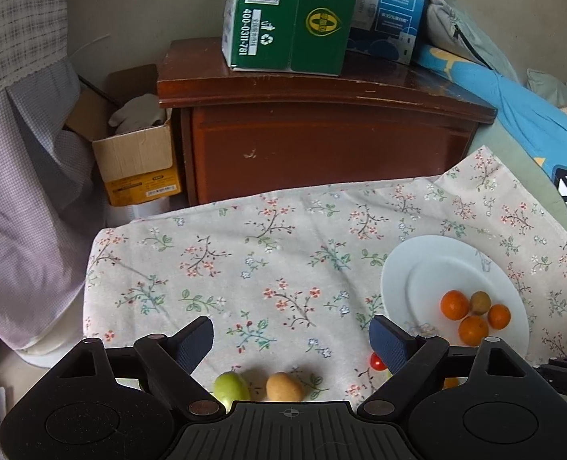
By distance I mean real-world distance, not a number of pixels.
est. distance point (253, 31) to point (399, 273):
11.5 inches
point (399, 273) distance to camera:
12.2 inches
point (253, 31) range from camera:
9.3 inches
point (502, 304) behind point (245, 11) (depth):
1.7 inches
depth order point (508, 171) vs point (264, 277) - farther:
point (508, 171)
